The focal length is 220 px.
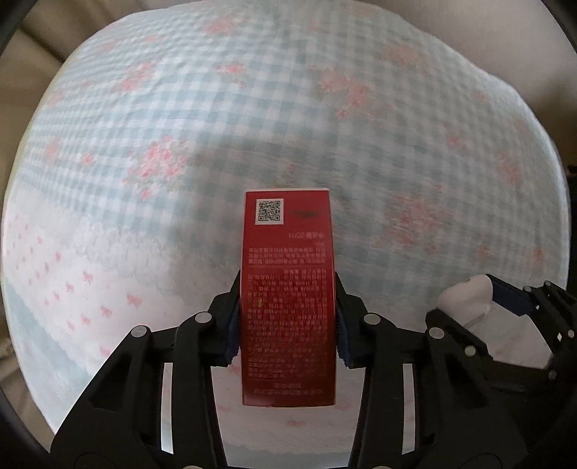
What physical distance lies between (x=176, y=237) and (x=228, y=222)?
0.045 metres

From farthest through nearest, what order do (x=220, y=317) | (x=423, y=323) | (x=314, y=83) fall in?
1. (x=314, y=83)
2. (x=423, y=323)
3. (x=220, y=317)

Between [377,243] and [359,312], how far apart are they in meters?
0.090

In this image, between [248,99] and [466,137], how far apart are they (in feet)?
0.765

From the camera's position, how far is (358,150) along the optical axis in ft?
0.561

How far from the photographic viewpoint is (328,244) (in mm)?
96

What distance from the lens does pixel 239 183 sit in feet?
0.527

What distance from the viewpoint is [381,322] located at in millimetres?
74

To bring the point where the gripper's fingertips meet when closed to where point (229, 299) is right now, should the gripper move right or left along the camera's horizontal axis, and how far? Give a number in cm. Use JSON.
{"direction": "left", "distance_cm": 2.5}

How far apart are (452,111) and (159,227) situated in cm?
31.9

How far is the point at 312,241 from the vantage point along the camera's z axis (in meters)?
0.097

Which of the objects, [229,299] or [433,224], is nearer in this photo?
[229,299]

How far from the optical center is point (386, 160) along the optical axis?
0.559 ft

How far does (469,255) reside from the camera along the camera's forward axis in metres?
0.160

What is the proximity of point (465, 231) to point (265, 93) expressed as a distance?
227 mm

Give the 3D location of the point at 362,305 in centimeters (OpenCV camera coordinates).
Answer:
(3.2, 3.4, 8.9)

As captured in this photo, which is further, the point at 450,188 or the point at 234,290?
the point at 450,188

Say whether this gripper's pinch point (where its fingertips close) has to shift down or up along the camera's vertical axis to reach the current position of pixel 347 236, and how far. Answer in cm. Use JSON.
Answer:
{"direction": "up", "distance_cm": 2.8}

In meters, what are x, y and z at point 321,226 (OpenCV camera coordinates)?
(0.015, 0.000, 0.098)

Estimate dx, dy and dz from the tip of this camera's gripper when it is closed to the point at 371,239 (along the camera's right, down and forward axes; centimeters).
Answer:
(6.4, -2.5, 3.2)

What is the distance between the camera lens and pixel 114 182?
159mm

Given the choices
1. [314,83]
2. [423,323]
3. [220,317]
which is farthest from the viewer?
[314,83]

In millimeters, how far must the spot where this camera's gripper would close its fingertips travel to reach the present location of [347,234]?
61

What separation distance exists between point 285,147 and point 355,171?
0.059 meters

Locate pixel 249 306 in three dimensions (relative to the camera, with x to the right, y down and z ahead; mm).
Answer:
(-17, 35, 90)

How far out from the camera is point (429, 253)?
0.161 metres

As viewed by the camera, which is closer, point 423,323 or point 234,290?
point 234,290
